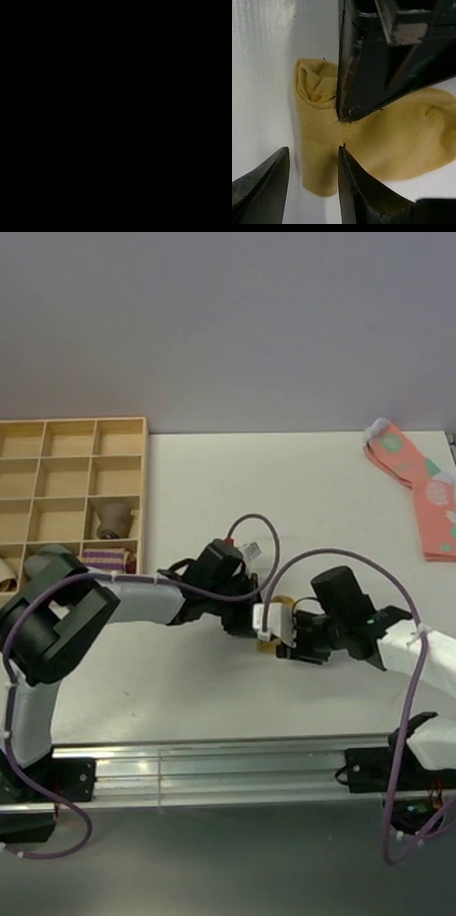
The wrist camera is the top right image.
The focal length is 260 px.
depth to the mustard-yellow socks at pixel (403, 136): 17.1 cm
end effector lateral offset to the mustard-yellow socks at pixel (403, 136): Right by 5.8 cm
